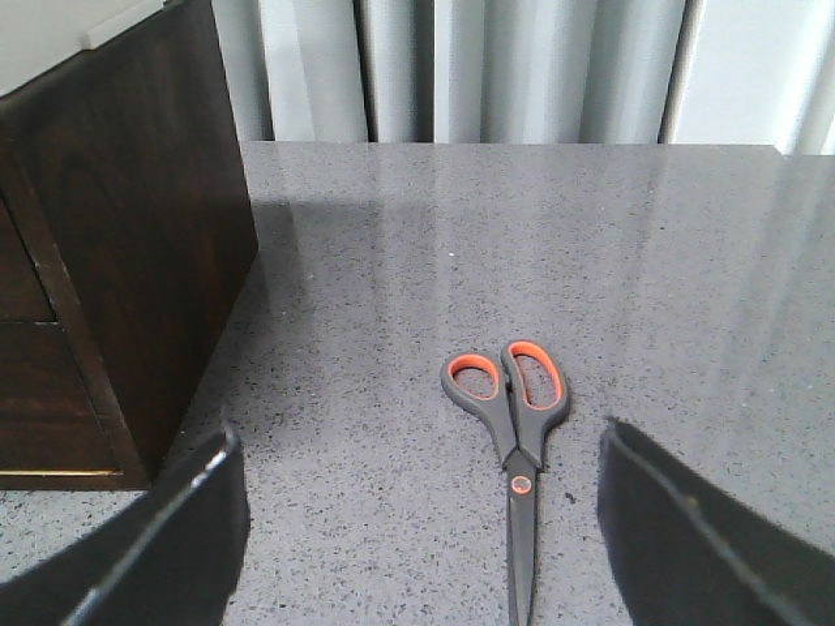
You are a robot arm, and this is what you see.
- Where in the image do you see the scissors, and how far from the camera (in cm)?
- x=512, y=432, 36 centimeters
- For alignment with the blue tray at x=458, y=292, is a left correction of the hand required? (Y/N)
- Blue tray not visible.
